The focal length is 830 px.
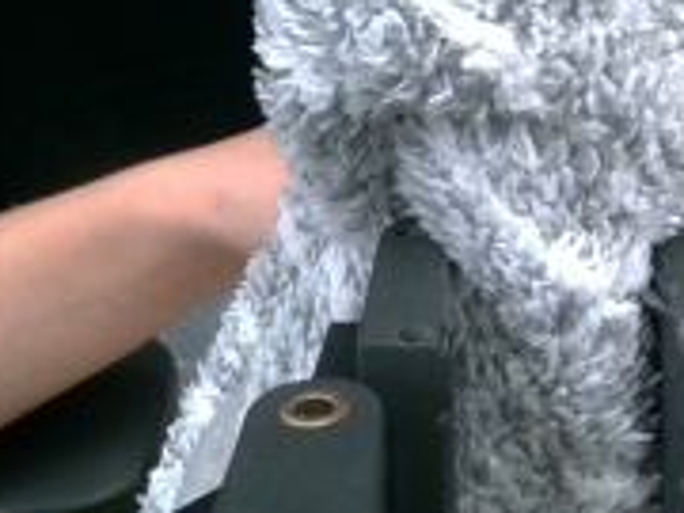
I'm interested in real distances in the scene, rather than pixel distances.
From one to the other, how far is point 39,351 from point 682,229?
0.863 ft

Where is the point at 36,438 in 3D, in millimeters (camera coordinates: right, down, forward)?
(-117, 71, 345)

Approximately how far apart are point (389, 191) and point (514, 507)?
1.49 inches

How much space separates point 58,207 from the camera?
11.85 inches

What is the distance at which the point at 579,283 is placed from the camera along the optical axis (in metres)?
0.08

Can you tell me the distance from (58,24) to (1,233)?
89.5 centimetres

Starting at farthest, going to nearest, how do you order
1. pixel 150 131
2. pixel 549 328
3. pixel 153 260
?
pixel 150 131 > pixel 153 260 > pixel 549 328

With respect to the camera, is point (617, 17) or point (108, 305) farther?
point (108, 305)

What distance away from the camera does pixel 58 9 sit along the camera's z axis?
1.10m

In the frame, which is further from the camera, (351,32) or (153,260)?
(153,260)

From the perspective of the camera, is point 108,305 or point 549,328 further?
point 108,305

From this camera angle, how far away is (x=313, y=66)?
88 mm

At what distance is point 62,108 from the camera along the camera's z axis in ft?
4.04

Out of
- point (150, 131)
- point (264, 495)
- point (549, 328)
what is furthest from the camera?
point (150, 131)

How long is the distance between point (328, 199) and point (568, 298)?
0.03m

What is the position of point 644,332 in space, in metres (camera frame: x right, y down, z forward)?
(0.032, 0.008, 0.083)

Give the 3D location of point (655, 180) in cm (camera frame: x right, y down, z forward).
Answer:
(3.4, -0.8, 8.5)

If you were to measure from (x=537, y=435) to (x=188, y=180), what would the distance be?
217 millimetres

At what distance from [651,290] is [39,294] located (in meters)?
0.25

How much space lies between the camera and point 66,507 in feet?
1.07

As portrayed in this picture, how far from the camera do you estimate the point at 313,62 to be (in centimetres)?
8.8

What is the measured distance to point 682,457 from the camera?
7.8 cm

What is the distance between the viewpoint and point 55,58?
3.804 ft
